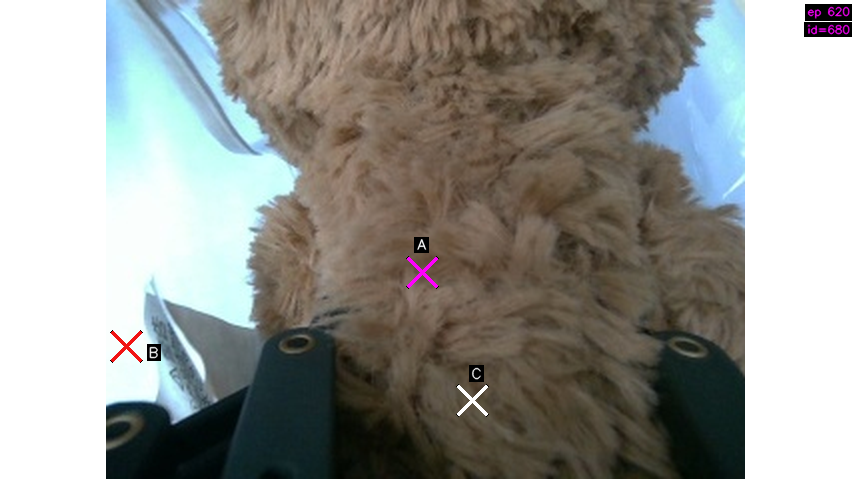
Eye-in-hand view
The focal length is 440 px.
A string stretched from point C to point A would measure 2.3 cm.
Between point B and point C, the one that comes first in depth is point C.
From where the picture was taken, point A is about 7.8 cm away.
